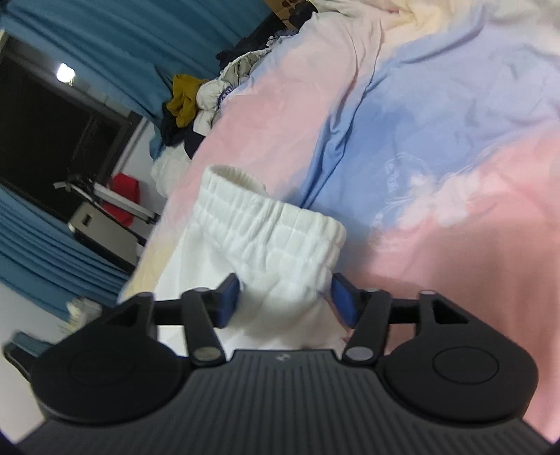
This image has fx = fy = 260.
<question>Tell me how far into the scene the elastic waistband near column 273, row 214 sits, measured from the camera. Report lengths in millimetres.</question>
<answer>133 mm.</answer>
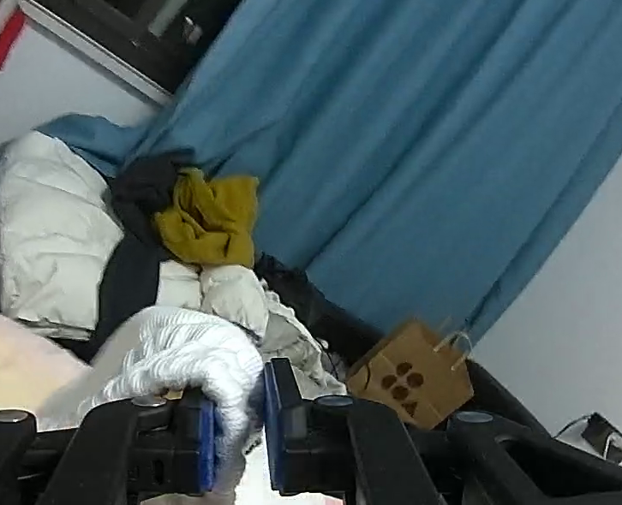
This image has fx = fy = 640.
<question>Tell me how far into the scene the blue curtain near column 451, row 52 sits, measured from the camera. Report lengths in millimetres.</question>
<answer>1882 mm.</answer>
